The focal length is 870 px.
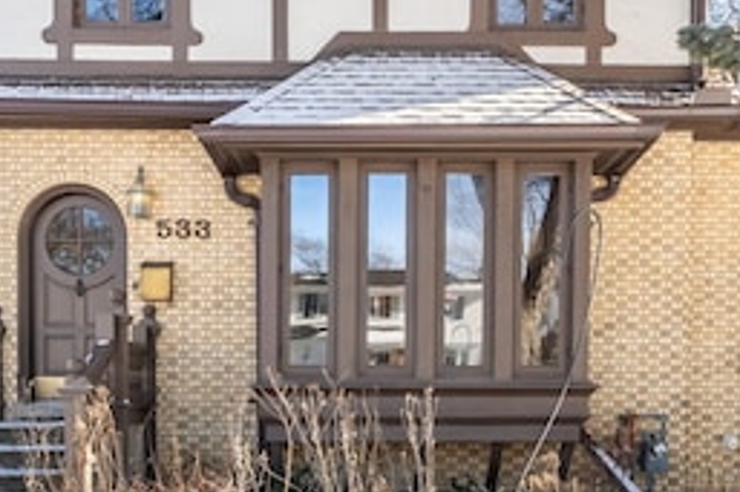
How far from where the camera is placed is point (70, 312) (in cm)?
889

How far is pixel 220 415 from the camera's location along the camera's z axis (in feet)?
28.7

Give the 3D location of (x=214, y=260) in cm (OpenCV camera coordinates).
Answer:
(-154, 12, 867)

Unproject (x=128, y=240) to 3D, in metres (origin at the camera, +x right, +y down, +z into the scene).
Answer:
(-2.40, -0.08, 8.65)

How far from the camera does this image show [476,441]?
8.16 meters

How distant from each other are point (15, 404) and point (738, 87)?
7.87 meters

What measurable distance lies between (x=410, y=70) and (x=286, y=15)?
1.47 metres

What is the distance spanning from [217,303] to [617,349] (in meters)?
3.97

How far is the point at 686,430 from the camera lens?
897 centimetres

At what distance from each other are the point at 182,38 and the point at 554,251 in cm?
427

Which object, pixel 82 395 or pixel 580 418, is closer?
pixel 82 395

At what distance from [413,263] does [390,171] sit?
860mm

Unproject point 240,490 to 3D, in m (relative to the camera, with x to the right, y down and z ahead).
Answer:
(-0.90, 1.68, 6.23)

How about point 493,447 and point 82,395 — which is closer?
point 82,395

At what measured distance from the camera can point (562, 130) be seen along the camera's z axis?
7421 mm

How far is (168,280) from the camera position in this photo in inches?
338

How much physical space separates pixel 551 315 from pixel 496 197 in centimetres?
120

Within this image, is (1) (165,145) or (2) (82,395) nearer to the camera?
(2) (82,395)

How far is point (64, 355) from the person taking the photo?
29.3ft

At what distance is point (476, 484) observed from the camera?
8486mm

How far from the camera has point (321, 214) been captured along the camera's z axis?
804 centimetres
